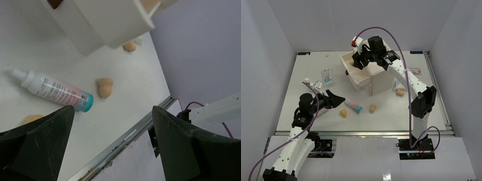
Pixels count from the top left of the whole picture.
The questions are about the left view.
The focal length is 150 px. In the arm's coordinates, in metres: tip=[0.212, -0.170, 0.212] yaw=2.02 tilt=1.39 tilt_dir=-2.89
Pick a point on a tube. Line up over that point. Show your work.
Tube: at (56, 92)
Going straight down, the gripper lands at: (36, 129)
Offset right in the image ≈ 0.006 m
Offset up in the image ≈ 0.063 m
Image right, in the arm's axes = (cos(yaw), sin(yaw)) = (cos(2.02), sin(2.02)) = (-0.434, 0.901)
Image up, in the arm's axes = (-sin(yaw), cos(yaw)) = (-0.901, -0.434)
Move = offset right * image right + offset up * image up = 0.006 * (-0.434, 0.901) + 0.063 * (-0.901, -0.434) = (-0.059, -0.022) m
Target = tip + move = (0.212, -0.170) + (-0.059, -0.022) = (0.153, -0.192) m
Length of the move = sqrt((-0.059)^2 + (-0.022)^2) = 0.063 m
Lined up already (within 0.02 m)? 0.063 >= 0.02, so no
